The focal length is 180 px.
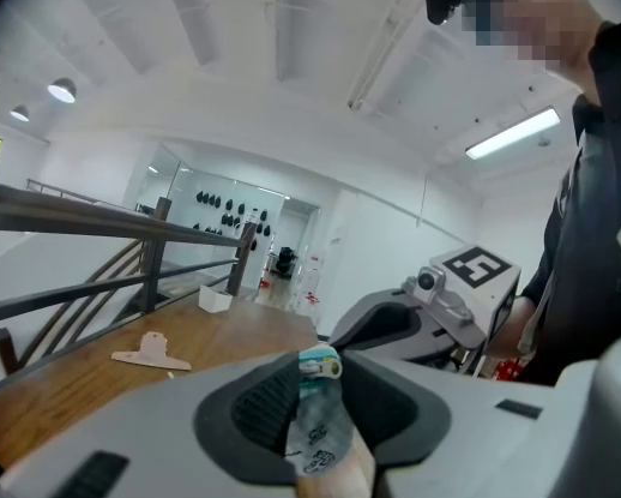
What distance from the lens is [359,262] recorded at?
7.872 ft

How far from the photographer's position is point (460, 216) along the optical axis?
264.7cm

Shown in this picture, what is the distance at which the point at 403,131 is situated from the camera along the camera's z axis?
8.127 ft

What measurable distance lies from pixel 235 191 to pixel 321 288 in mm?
3093

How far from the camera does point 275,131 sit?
2.279 meters

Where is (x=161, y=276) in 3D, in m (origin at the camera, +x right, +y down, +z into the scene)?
(-0.682, 0.114, 0.687)

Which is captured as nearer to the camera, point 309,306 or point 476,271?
point 476,271

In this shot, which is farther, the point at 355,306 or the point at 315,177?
the point at 315,177

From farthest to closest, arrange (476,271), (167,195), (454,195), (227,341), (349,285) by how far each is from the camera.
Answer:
(167,195) → (454,195) → (349,285) → (227,341) → (476,271)

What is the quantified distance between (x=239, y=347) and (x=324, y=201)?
3.994m

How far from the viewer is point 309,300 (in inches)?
101.51

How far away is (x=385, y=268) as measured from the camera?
8.024 feet

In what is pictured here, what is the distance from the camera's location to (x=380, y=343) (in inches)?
4.87

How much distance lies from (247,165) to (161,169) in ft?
7.268

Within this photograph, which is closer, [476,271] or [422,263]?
[476,271]

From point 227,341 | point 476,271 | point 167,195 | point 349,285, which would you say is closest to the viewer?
point 476,271

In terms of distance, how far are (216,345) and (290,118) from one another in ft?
9.366

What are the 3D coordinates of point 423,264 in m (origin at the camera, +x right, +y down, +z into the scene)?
(1.783, 0.226, 2.535)

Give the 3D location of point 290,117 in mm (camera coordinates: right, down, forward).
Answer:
(-297, -1912, 2314)

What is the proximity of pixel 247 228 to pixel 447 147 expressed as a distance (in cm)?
329.8

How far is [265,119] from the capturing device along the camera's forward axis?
7.434ft

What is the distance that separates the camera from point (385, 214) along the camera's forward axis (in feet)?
8.159

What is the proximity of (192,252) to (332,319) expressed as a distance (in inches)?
144.16
